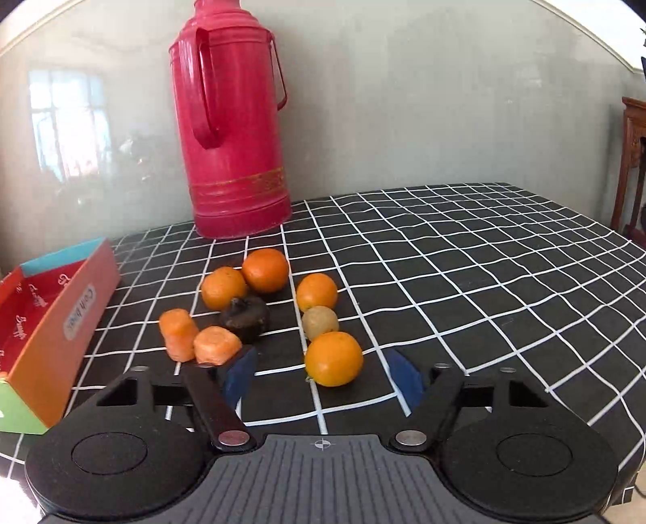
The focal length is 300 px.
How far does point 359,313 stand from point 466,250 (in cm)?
16.1

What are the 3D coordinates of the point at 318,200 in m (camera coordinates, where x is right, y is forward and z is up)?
(-0.007, 0.503, 0.134)

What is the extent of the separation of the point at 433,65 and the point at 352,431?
0.609 meters

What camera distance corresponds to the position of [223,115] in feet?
1.016

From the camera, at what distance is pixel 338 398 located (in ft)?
0.534

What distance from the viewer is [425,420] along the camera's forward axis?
0.067 m

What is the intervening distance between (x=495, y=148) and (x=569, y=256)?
39.1 centimetres

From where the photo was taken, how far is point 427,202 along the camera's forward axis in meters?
0.454

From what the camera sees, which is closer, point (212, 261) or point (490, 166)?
point (212, 261)

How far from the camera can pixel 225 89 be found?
0.963 ft

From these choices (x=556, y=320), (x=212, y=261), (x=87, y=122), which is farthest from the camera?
(x=87, y=122)

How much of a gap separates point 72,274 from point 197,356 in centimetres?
27.3

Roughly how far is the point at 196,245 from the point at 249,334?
0.225 meters

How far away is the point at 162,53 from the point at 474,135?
624 mm

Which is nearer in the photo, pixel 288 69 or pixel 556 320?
pixel 556 320

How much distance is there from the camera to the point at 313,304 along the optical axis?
218 millimetres

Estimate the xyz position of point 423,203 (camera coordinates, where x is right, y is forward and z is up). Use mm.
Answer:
(162, 456, 121)

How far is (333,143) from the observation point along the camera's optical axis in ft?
1.614

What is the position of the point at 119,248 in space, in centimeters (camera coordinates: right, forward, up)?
(-33.0, 40.9, 5.0)

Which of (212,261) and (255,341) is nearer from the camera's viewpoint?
(255,341)

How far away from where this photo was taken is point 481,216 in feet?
1.292

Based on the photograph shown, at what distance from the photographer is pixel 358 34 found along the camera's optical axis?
1.313ft

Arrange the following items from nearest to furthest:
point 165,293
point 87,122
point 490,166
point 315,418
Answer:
point 315,418
point 165,293
point 87,122
point 490,166
